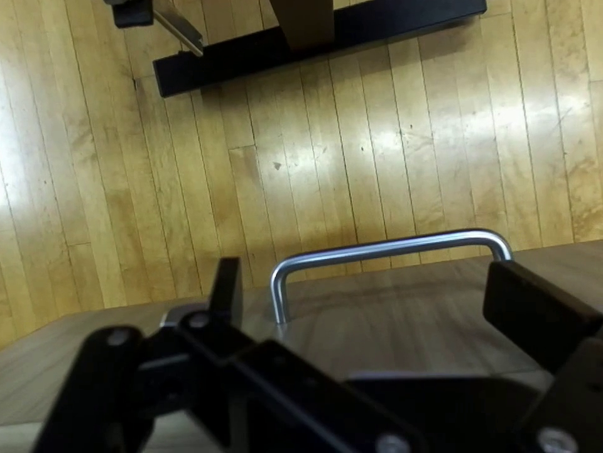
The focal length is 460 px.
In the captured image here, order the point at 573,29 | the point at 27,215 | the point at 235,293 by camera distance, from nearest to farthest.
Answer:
the point at 235,293 < the point at 573,29 < the point at 27,215

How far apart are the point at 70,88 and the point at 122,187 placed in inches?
9.37

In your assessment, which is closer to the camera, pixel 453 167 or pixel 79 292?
pixel 453 167

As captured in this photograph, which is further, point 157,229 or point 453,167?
point 157,229

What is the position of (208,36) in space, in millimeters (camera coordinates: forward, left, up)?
(914, 188, 384)

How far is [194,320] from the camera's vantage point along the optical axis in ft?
0.36

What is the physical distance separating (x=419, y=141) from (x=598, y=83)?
0.33m

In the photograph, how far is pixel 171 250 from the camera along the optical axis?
0.98 m

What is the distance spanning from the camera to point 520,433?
7.3 cm

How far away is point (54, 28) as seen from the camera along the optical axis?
941mm

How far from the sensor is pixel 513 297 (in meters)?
0.15

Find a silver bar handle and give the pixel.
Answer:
[385,249]

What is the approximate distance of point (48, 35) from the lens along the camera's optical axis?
94.5 centimetres

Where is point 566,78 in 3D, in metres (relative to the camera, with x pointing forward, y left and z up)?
(0.872, -0.490, 0.273)

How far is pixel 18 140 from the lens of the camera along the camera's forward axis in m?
0.98

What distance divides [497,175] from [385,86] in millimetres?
275

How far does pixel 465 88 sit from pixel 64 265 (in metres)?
0.92

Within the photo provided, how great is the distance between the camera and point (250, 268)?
3.170 ft
